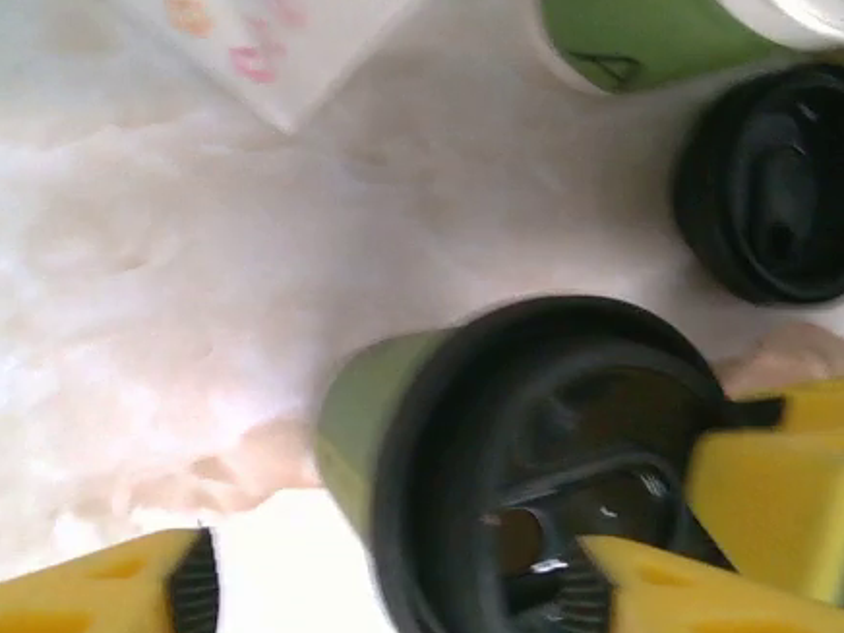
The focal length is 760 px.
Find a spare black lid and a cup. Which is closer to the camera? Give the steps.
Spare black lid: pixel (790, 182), depth ~ 29.0 cm
Cup: pixel (535, 500), depth ~ 14.4 cm
Comparison: 14.4 < 29.0
Closer: cup
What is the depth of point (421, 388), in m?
0.15
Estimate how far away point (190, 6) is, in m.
0.22
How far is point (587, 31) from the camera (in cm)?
24.9
